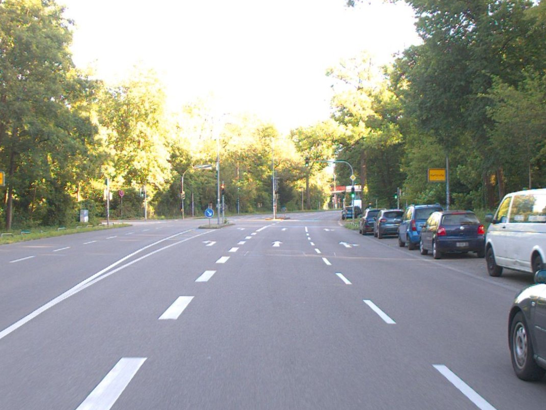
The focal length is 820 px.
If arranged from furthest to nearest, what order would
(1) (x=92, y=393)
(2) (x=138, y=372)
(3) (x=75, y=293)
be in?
1. (3) (x=75, y=293)
2. (2) (x=138, y=372)
3. (1) (x=92, y=393)

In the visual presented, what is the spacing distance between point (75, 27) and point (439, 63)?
25.1 m

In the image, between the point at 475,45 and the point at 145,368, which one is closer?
the point at 145,368

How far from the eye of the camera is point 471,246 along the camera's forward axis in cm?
2592

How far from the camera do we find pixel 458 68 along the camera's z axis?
41935 millimetres

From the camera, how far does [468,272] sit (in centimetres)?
2059

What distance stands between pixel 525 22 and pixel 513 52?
272 centimetres

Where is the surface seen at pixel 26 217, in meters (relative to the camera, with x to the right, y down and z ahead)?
(-18.67, 0.88, 62.03)

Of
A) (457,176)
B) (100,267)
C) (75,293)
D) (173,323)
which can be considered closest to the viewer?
(173,323)

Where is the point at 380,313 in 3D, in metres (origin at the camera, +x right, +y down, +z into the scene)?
(1.62, 1.54, 12.30)

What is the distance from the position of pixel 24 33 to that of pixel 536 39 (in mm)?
26798

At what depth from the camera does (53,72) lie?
4797 centimetres

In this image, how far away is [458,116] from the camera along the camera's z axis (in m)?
42.0

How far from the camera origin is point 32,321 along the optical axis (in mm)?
11115

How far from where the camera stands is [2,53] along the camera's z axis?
159 feet

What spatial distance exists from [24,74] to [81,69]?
6.24m

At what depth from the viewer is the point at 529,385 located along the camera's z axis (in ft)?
23.9

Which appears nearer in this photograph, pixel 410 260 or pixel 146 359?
pixel 146 359

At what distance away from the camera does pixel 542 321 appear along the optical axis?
24.1 ft

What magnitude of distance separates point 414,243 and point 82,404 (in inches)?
1025

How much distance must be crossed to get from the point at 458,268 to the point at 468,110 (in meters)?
20.8

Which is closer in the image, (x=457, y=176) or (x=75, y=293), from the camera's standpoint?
(x=75, y=293)

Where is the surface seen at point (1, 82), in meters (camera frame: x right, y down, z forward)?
(-16.72, -7.17, 50.44)
